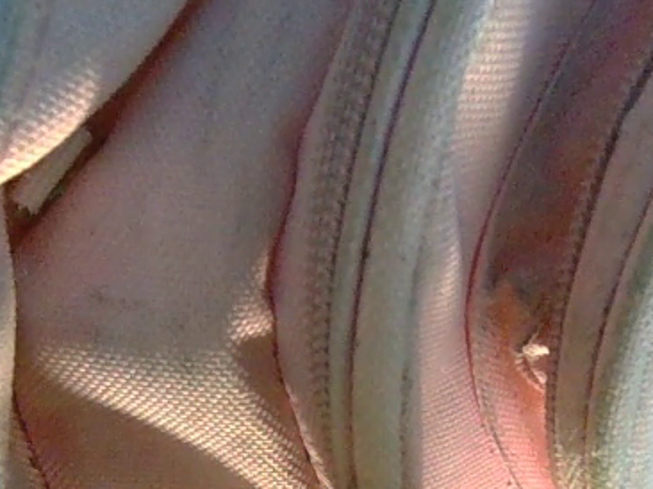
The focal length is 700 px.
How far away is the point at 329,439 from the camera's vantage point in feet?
0.283

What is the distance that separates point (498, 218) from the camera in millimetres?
94

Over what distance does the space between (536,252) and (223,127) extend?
44 millimetres

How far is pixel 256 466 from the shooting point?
0.092m

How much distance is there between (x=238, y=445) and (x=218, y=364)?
0.012m

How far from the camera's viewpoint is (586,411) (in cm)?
9.5

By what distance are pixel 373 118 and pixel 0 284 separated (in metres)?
0.046

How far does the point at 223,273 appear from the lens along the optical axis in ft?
0.280

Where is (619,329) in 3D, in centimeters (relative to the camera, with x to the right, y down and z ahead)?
(3.9, 1.1, 9.0)

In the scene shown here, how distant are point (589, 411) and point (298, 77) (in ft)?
0.198

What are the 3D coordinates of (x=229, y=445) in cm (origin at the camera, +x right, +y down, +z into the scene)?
(-1.3, 2.6, 9.0)

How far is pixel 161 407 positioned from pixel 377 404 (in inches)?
1.09

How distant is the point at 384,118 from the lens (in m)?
0.076

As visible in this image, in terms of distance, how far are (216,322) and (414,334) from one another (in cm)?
2.4

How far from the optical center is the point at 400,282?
7.9 centimetres

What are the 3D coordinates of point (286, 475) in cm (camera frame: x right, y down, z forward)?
(-0.5, 3.1, 9.2)

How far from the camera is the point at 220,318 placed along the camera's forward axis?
0.281ft

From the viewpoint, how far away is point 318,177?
80 millimetres
